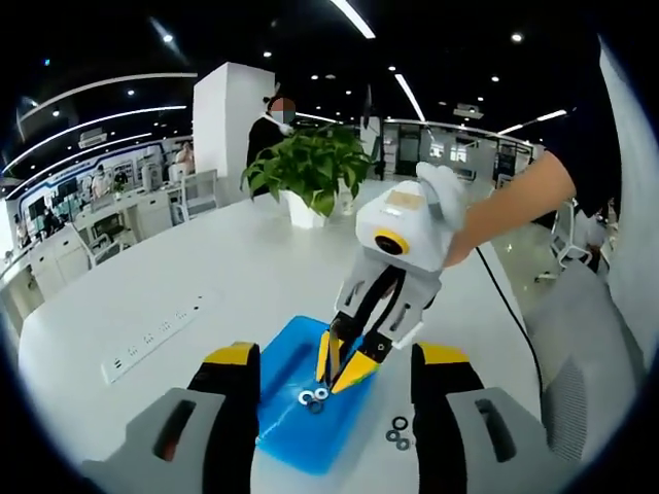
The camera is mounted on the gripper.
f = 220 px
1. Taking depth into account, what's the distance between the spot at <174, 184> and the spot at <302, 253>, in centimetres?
267.9 cm
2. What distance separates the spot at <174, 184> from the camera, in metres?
2.161 m
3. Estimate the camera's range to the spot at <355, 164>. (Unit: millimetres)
584 mm
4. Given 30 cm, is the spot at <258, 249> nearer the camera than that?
no
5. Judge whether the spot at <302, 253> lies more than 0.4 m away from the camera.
yes
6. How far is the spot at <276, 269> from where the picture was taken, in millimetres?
475 mm
